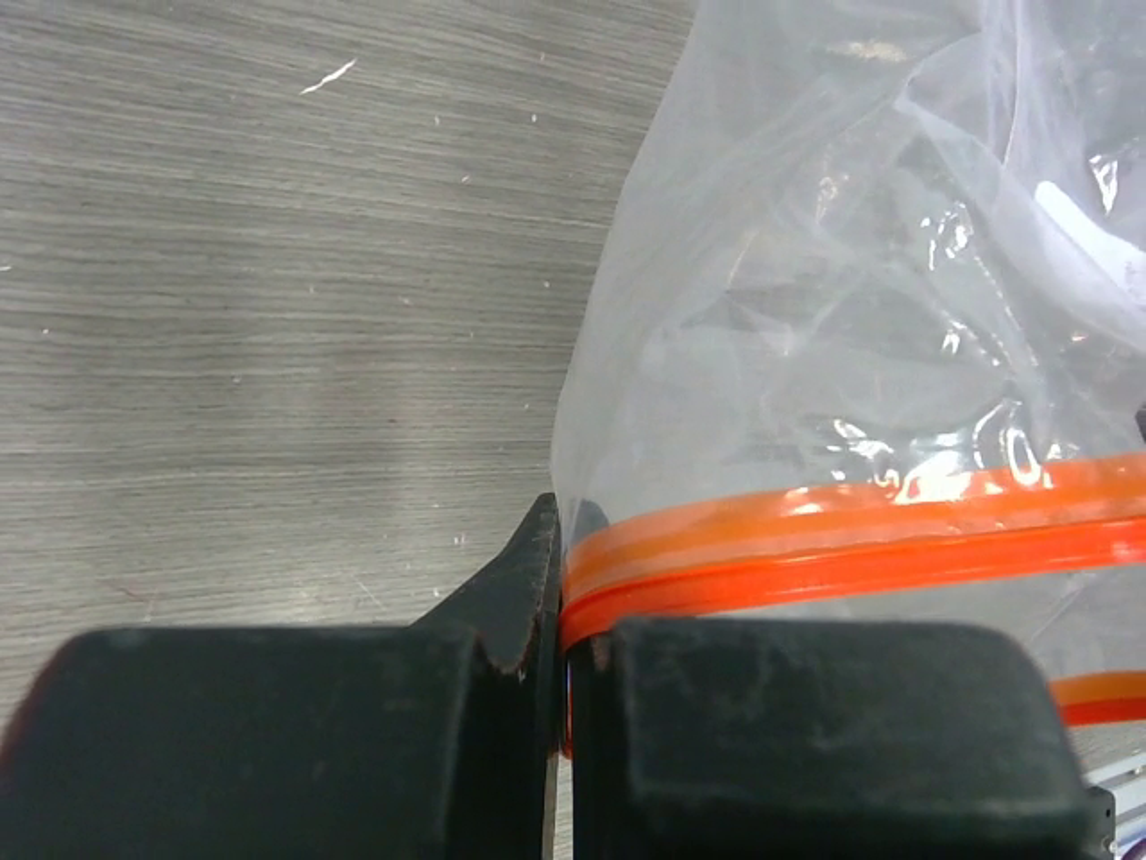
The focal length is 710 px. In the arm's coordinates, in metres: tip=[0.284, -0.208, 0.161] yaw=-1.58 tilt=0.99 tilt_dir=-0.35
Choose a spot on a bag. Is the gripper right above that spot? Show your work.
Bag: pixel (754, 393)
Going straight down, the gripper lands at: (401, 482)
Offset right in the picture ≈ 0.144 m
Offset up in the picture ≈ 0.039 m
Picture right, in the arm's axes = (cos(yaw), sin(yaw)) = (cos(-1.58), sin(-1.58)) = (-0.009, -1.000)
Picture up, in the arm's axes = (-sin(yaw), cos(yaw)) = (1.000, -0.009)
Move = offset right × picture right + offset up × picture up = 0.144 × (-0.009, -1.000) + 0.039 × (1.000, -0.009) = (0.038, -0.144) m
Goal = tip + move = (0.284, -0.208) + (0.038, -0.144) = (0.322, -0.352) m
Length of the move = √(0.038² + (-0.144)²) = 0.149 m
Lined up (within 0.02 m)? 0.149 ≥ 0.02, so no
